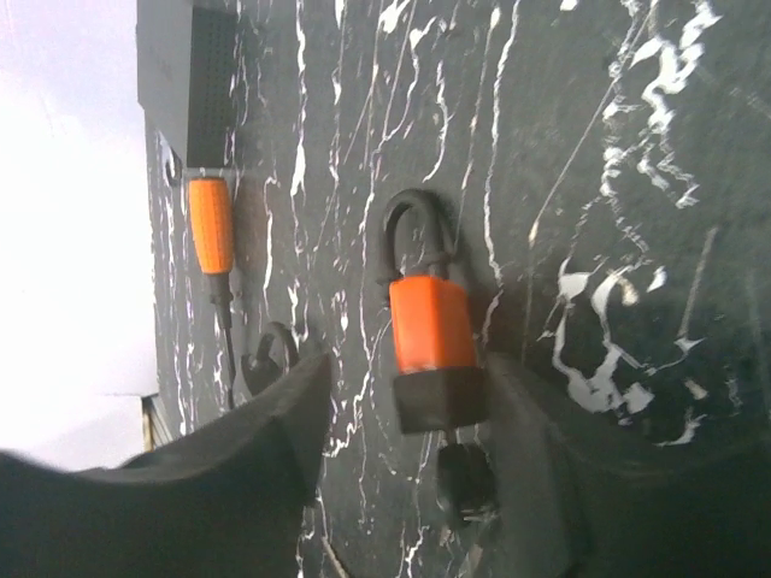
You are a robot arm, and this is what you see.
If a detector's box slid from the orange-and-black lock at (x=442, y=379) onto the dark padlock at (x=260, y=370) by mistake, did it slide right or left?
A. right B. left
B.
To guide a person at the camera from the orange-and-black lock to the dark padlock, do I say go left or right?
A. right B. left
B.
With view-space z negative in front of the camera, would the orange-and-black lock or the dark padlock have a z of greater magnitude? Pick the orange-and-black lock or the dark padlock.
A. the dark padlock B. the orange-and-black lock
A.
